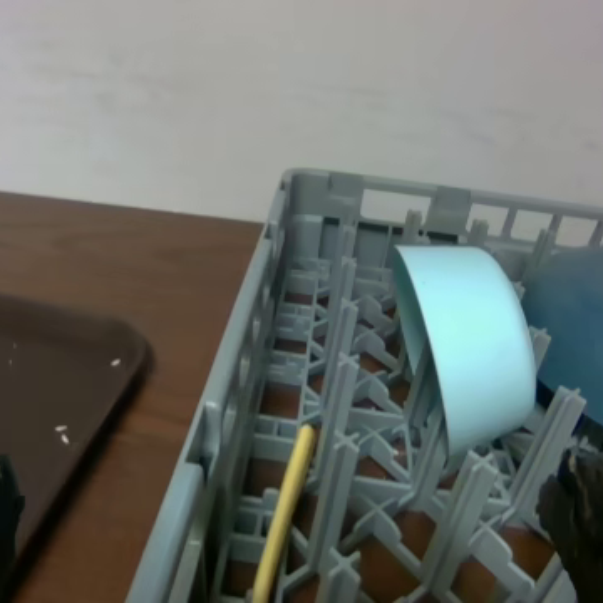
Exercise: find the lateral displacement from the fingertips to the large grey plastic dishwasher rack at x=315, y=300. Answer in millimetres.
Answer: 32 to the right
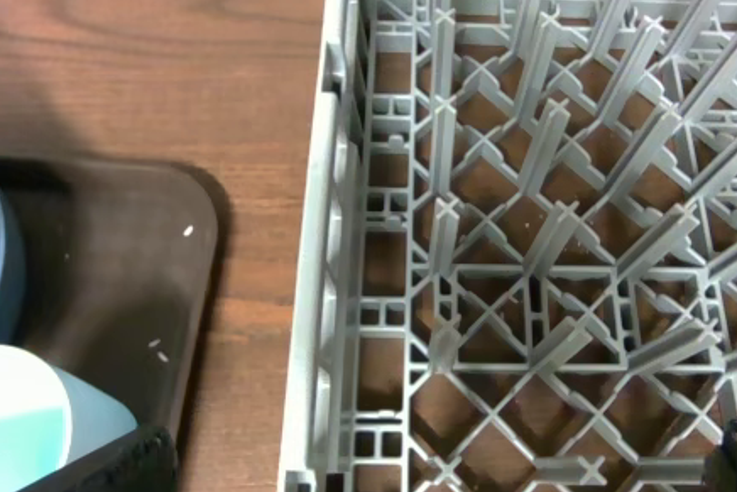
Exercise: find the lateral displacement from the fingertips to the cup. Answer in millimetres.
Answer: 184 to the left
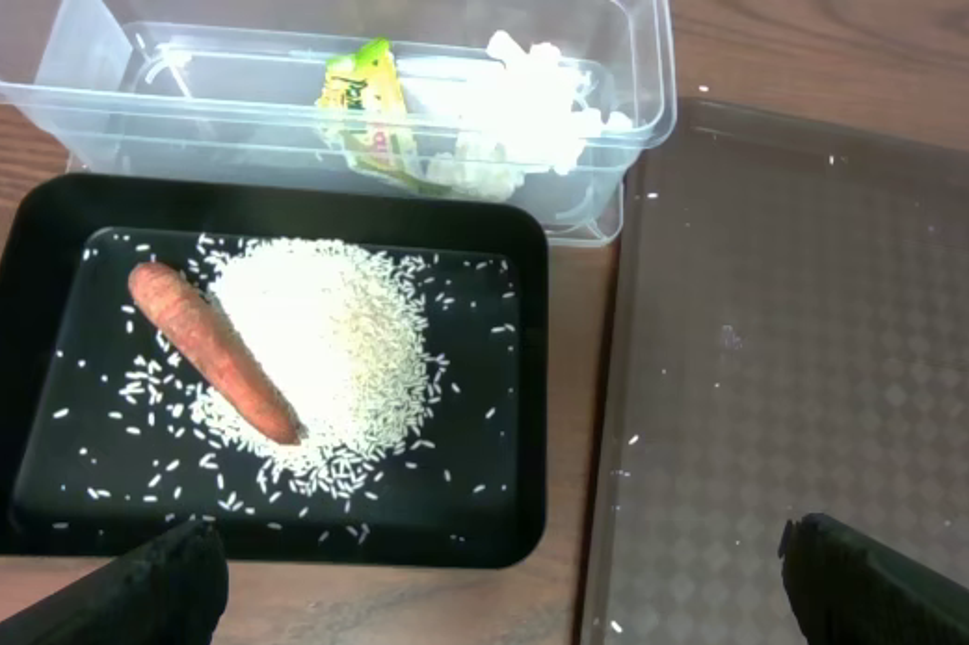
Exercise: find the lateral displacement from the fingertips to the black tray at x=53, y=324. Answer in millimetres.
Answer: 241 to the left
